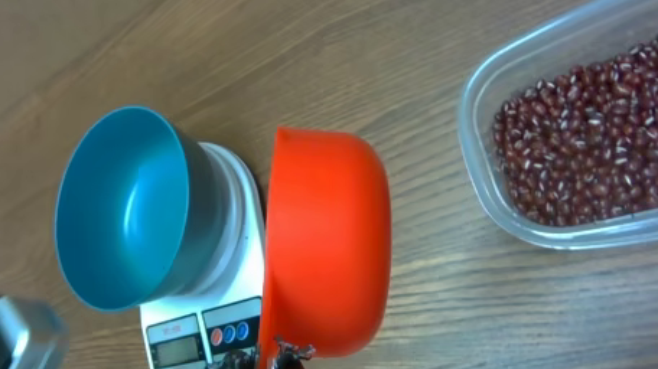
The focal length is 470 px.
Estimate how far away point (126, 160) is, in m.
0.437
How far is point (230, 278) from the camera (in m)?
0.398
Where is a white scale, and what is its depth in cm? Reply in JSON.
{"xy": [201, 322], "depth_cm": 41.2}
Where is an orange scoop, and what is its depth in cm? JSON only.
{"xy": [326, 241], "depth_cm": 9.5}
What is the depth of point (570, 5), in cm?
30.8
